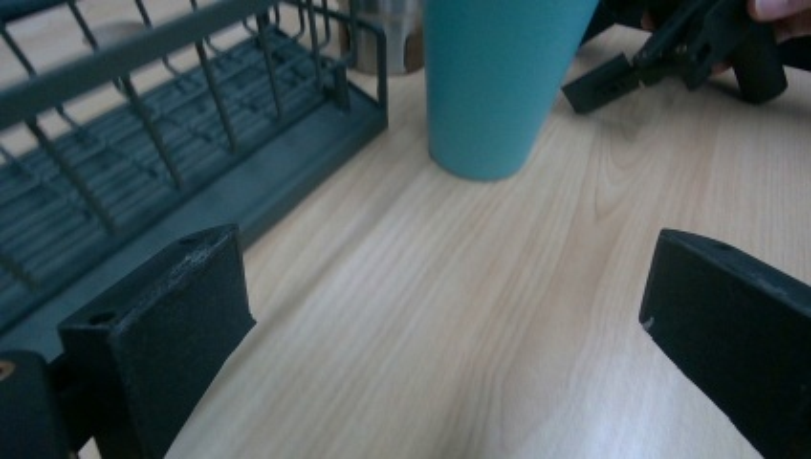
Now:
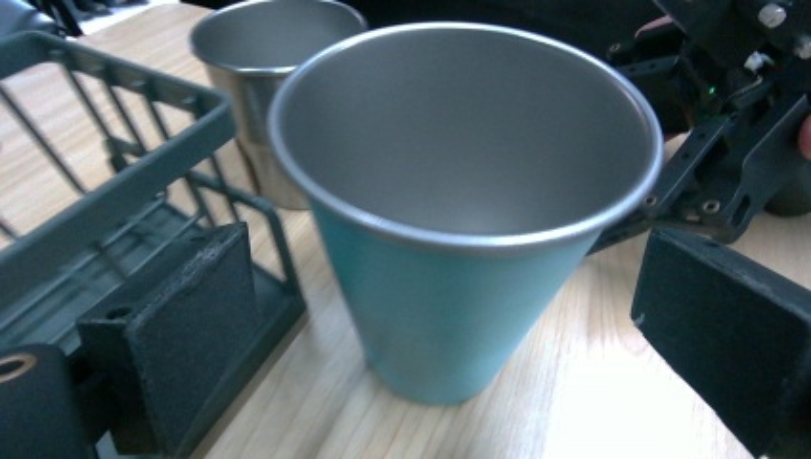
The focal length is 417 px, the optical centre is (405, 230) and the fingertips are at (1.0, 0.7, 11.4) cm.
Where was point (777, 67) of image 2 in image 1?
out of view
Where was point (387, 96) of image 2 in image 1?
out of view
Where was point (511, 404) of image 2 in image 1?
[531, 185]
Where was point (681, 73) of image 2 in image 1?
out of view
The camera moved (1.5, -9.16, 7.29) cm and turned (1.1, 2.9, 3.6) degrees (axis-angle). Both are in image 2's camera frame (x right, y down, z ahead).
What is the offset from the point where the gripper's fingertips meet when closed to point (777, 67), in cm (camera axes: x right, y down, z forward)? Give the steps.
In image 1: out of view, so can't triangulate
Depth by eye: about 15.5 cm
Right of the camera: about 14.0 cm
Down from the camera: about -6.1 cm
From the fingertips = (right, down, depth) - fingertips = (14.0, -6.1, 15.5) - (1.0, 0.7, 11.4) = (13.0, -6.8, 4.1) cm
Is that point where the fingertips would close? no
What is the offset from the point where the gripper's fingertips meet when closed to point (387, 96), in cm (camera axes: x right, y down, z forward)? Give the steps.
In image 1: out of view, so can't triangulate
Depth by eye: about 13.0 cm
Right of the camera = (x - centre x) * depth / focal length = (387 - 405) * 13.0 / 417 = -0.6 cm
Down from the camera = (y - centre y) * depth / focal length = (96 - 230) * 13.0 / 417 = -4.2 cm
From the fingertips = (right, down, depth) - fingertips = (-0.6, -4.2, 13.0) - (1.0, 0.7, 11.4) = (-1.6, -4.9, 1.6) cm
Is that point where the fingertips would close? no
